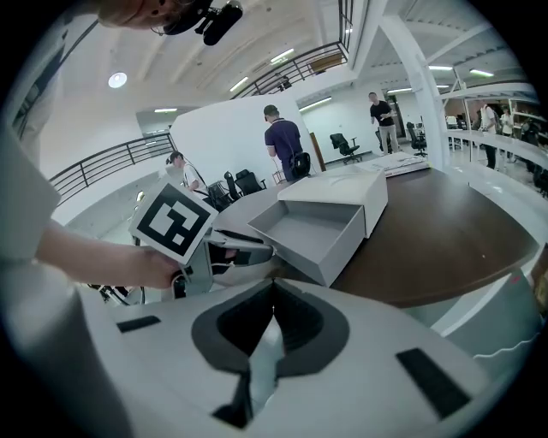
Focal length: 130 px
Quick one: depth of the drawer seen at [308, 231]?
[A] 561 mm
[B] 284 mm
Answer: B
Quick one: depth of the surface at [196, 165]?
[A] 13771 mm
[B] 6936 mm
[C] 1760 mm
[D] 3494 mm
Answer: D
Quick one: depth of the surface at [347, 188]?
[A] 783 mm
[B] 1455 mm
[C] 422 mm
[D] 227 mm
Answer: D
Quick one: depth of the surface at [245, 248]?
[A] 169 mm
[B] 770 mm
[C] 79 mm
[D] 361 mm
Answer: A
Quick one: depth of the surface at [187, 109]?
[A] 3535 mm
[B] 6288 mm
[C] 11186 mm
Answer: A
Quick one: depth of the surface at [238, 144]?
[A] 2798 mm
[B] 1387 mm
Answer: A
